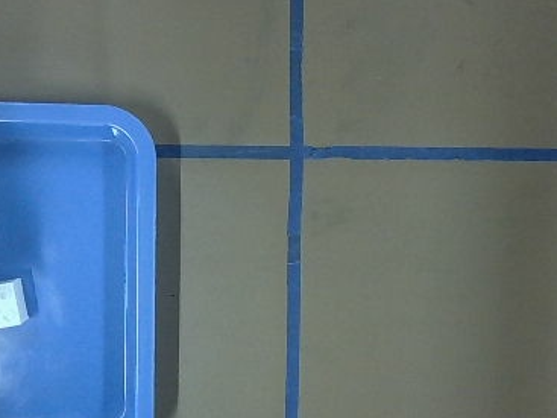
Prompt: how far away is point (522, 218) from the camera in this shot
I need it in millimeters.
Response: 546 mm.

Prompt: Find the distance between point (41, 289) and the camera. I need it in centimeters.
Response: 53.5 cm.

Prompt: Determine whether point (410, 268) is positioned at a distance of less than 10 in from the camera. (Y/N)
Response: N.

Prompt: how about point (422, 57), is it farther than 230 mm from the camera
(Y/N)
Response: Y.

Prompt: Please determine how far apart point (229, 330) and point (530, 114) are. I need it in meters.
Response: 0.284 m.

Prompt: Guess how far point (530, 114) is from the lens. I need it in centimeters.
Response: 54.0 cm.

